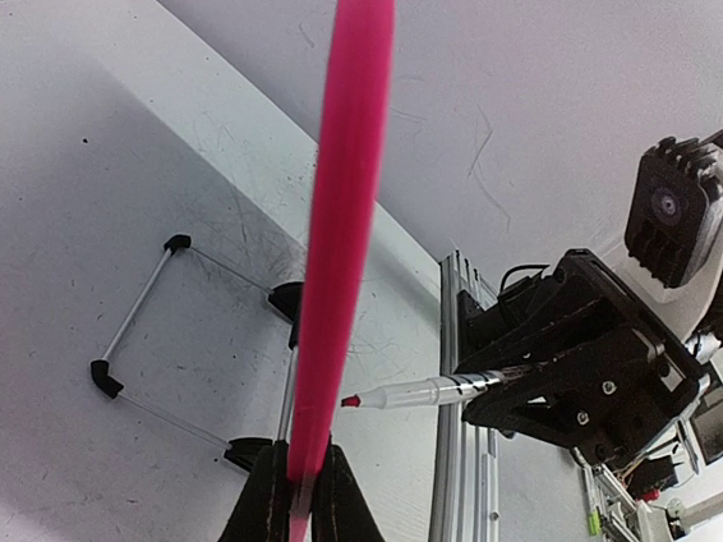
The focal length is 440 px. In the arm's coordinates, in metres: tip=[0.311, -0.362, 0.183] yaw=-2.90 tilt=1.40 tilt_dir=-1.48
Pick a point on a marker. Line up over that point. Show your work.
Marker: pixel (459, 387)
Going straight down, the gripper lands at: (99, 534)
Offset right in the picture ≈ 0.064 m
Offset up in the picture ≈ 0.039 m
Picture right, in the arm's axes = (cos(yaw), sin(yaw)) = (cos(-2.90), sin(-2.90)) = (-0.971, -0.239)
Picture up, in the arm's axes = (-sin(yaw), cos(yaw)) = (0.239, -0.971)
Move = offset right · picture right + offset up · picture up = 0.064 · (-0.971, -0.239) + 0.039 · (0.239, -0.971) = (-0.053, -0.053) m
Goal = tip + move = (0.311, -0.362) + (-0.053, -0.053) = (0.258, -0.415) m
Distance to move = √((-0.053)² + (-0.053)²) = 0.075 m
Lined up before moving (within 0.02 m)? 0.075 ≥ 0.02, so no
